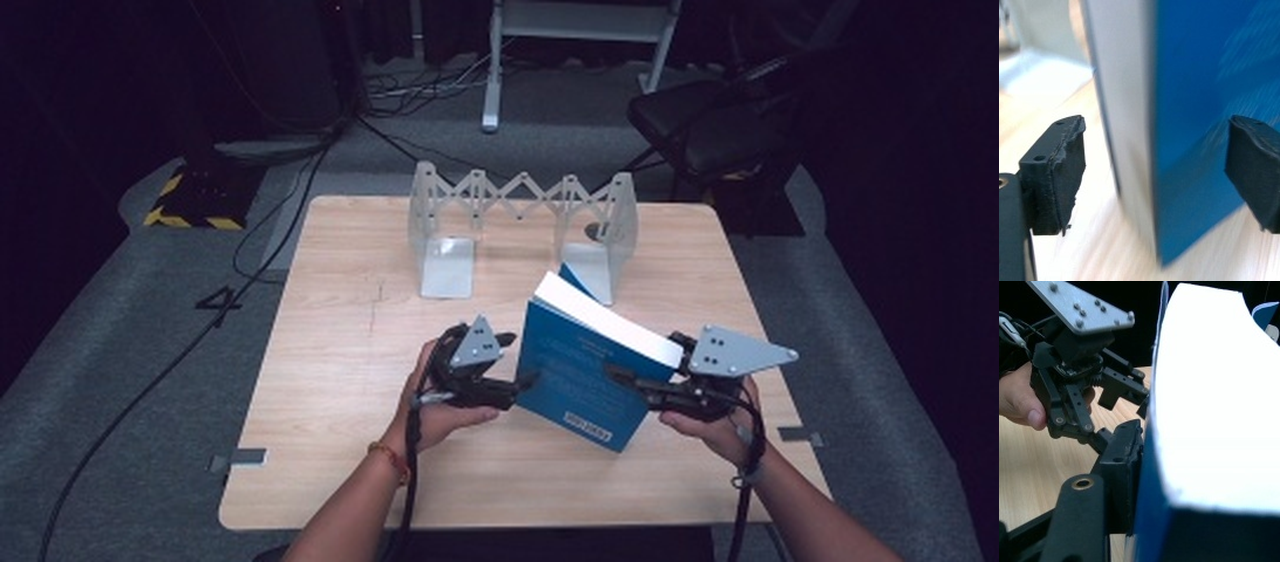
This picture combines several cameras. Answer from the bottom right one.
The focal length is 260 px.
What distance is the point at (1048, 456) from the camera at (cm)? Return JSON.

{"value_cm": 36.2}

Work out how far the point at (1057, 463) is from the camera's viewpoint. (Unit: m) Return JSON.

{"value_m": 0.353}

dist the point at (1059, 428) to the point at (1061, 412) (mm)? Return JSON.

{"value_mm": 14}

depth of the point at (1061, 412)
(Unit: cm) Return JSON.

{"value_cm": 21.2}

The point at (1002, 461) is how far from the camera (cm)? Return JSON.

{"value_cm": 34.5}

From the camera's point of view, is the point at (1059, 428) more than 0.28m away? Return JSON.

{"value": false}

